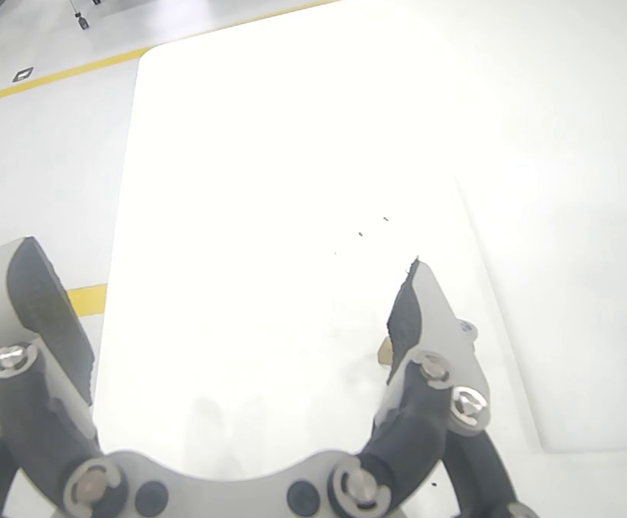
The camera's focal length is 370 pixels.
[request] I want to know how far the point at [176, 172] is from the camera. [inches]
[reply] The depth is 13.1 inches.
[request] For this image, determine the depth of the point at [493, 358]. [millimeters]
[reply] Approximately 241 millimeters.
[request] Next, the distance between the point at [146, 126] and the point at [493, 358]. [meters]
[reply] Close to 0.378 meters.
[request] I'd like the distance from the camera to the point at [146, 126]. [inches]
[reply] Depth: 14.6 inches.
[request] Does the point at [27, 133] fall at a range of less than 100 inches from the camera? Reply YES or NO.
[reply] YES
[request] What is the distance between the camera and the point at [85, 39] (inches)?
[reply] 78.5 inches from the camera.
